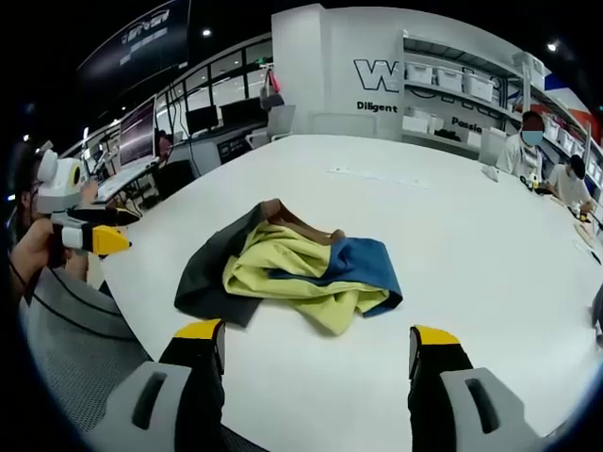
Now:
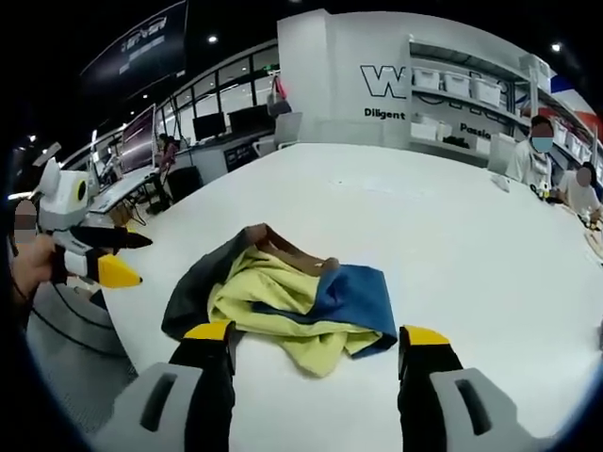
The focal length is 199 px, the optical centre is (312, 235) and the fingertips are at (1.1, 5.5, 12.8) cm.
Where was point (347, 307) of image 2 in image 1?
[356, 270]
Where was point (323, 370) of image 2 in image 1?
[339, 327]
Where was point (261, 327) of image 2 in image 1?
[278, 292]
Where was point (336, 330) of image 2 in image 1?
[349, 288]
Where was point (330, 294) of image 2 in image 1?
[341, 259]
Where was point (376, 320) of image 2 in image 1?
[382, 281]
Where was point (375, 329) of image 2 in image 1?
[382, 287]
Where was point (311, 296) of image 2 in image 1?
[325, 260]
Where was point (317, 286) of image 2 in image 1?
[329, 252]
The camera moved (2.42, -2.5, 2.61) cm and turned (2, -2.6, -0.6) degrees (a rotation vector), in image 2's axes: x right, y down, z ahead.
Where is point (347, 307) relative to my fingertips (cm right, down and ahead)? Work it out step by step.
Same point in image 1: (356, 270)
Lens distortion: too large to triangulate
Depth ≈ 19.0 cm
Right of the camera ≈ 3.5 cm
Down from the camera ≈ 7.3 cm
From the fingertips = (right, down, depth) - fingertips = (3.5, 7.3, 19.0) - (1.1, 5.5, 12.8) = (2.4, 1.8, 6.2) cm
Would closing now pinch that exact spot? no
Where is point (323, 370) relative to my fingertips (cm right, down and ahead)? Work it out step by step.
Same point in image 1: (339, 327)
Lens distortion: too large to triangulate
Depth ≈ 15.4 cm
Right of the camera ≈ 1.1 cm
Down from the camera ≈ 12.6 cm
From the fingertips = (right, down, depth) - fingertips = (1.1, 12.6, 15.4) - (1.1, 5.5, 12.8) = (0.0, 7.1, 2.6) cm
Would closing now pinch that exact spot? no
